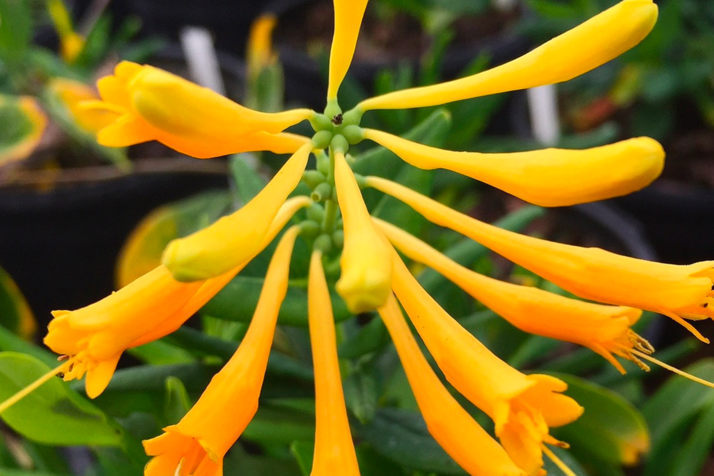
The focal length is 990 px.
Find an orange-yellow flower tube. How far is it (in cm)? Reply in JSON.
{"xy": [544, 168], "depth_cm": 12.1}
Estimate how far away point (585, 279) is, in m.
0.125
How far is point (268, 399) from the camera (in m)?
0.154
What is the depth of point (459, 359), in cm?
12.5
